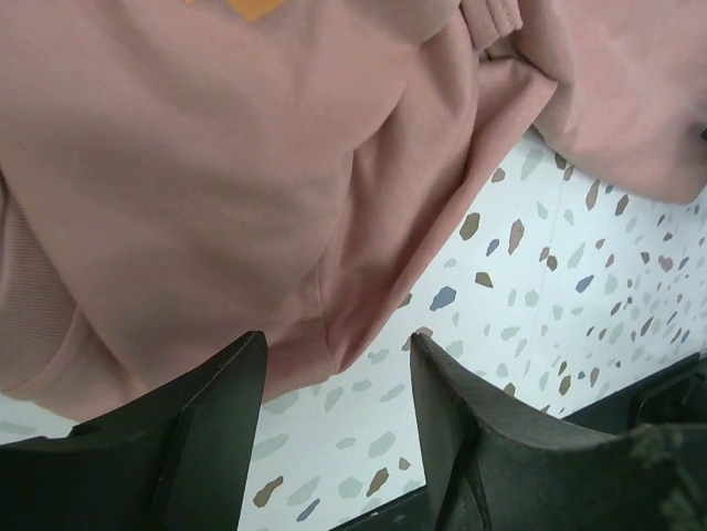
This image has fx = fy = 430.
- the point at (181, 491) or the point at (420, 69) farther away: The point at (420, 69).
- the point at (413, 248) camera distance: 18.3 centimetres.
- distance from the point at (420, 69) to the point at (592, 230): 20.9 centimetres.
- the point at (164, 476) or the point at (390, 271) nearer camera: The point at (164, 476).
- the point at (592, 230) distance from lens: 29.3 centimetres.
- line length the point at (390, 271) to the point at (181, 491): 12.4 centimetres.
